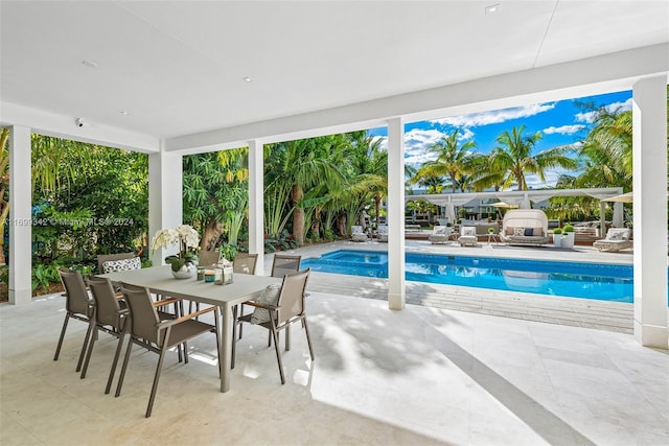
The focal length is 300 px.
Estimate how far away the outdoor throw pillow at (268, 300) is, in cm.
287.5
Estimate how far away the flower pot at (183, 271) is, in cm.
355.6
